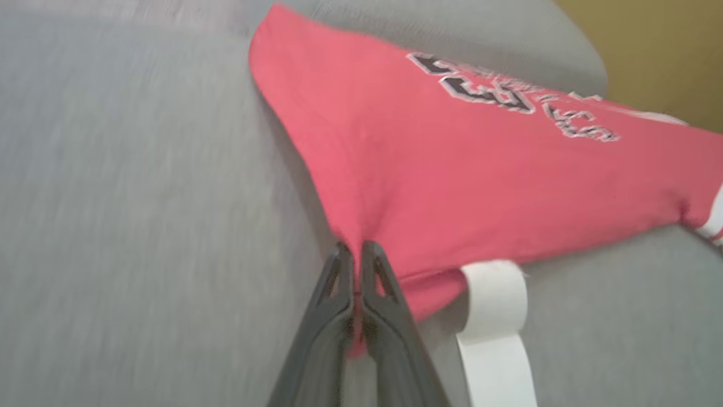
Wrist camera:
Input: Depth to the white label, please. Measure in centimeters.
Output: About 12.8 centimeters.
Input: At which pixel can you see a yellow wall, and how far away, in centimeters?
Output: (681, 22), 54.1 centimeters
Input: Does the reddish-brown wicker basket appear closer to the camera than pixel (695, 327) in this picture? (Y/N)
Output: No reddish-brown wicker basket in view.
